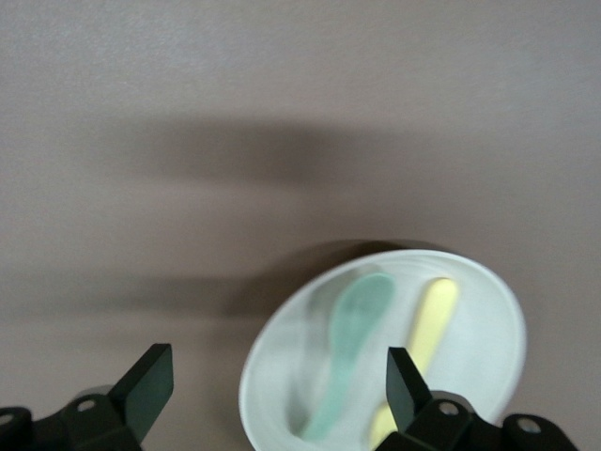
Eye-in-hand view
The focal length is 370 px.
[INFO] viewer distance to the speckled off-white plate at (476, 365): 27.8 cm
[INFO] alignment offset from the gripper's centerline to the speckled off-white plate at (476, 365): 14.3 cm right; 5.3 cm down
